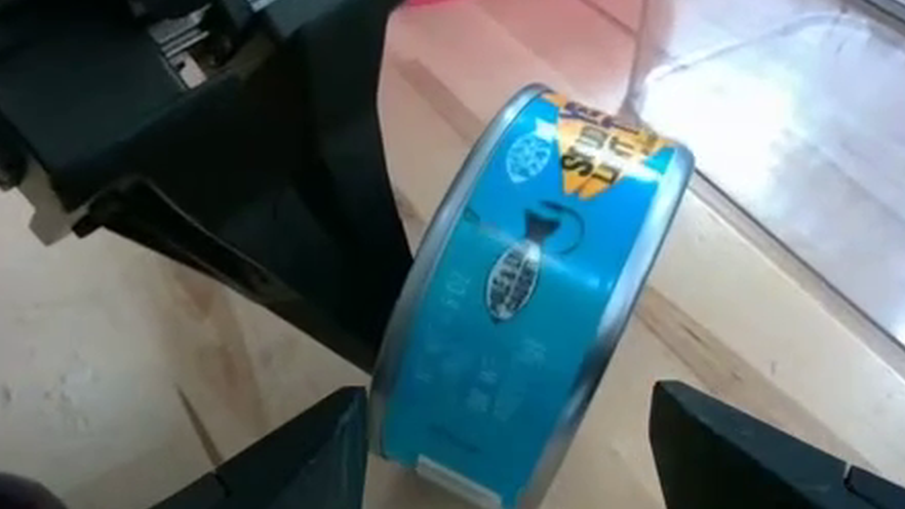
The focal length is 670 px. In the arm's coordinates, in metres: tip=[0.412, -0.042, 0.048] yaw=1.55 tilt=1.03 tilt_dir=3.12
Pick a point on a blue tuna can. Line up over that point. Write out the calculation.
Blue tuna can: at (526, 345)
Going straight down, the gripper lands at: (525, 419)
Error right in the picture ≈ 0.000 m
Error up in the picture ≈ 0.006 m
Picture right, in the arm's axes = (cos(yaw), sin(yaw)) = (cos(1.55), sin(1.55)) = (0.021, 1.000)
Picture up, in the arm's axes = (-sin(yaw), cos(yaw)) = (-1.000, 0.021)
Move = error right × picture right + error up × picture up = 0.000 × (0.021, 1.000) + 0.006 × (-1.000, 0.021) = (-0.006, 0.000) m
New position = tip + move = (0.412, -0.042) + (-0.006, 0.000) = (0.406, -0.042) m
Distance to move = √((-0.006)² + 0.000²) = 0.006 m
Lined up to begin with (within 0.02 m)? 0.006 < 0.02, so yes
